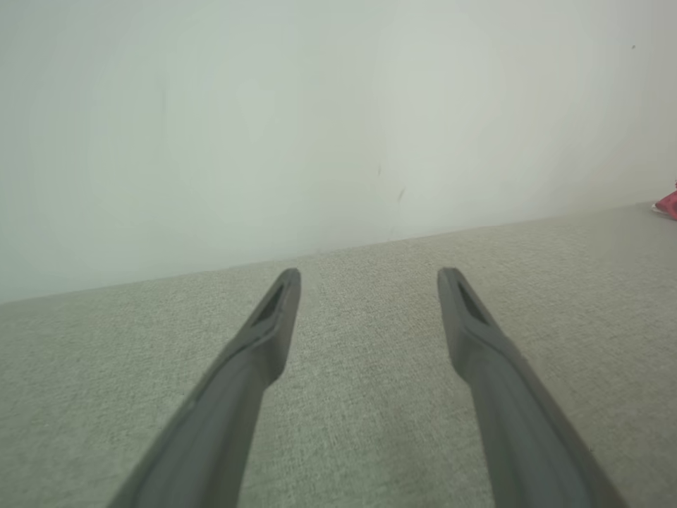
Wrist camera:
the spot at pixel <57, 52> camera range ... 341 mm
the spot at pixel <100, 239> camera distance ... 412 mm
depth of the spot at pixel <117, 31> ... 348 mm
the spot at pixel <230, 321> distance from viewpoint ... 214 mm
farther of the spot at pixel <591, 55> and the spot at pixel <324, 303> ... The spot at pixel <591, 55>
